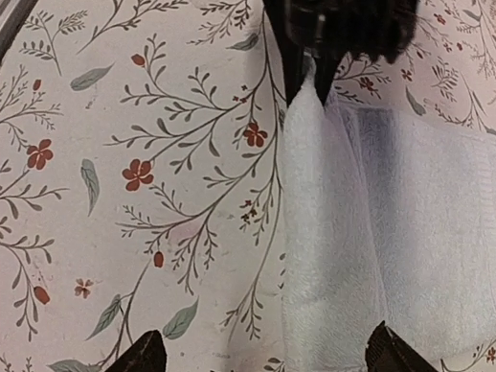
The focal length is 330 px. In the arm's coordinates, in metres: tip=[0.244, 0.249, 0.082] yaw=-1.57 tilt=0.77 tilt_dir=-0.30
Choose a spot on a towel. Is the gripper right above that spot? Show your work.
Towel: pixel (411, 222)
Going straight down, the gripper lands at: (227, 318)
Error right in the picture ≈ 0.118 m
Error up in the picture ≈ 0.051 m
Picture right, in the arm's axes = (cos(yaw), sin(yaw)) = (cos(-1.57), sin(-1.57)) = (0.001, -1.000)
Picture up, in the arm's axes = (-sin(yaw), cos(yaw)) = (1.000, 0.001)
Move = error right × picture right + error up × picture up = 0.118 × (0.001, -1.000) + 0.051 × (1.000, 0.001) = (0.051, -0.118) m
Target = tip + move = (0.244, 0.249) + (0.051, -0.118) = (0.295, 0.131) m
Length of the move = √(0.051² + (-0.118)²) = 0.129 m
Lined up (within 0.02 m)? 0.129 ≥ 0.02, so no
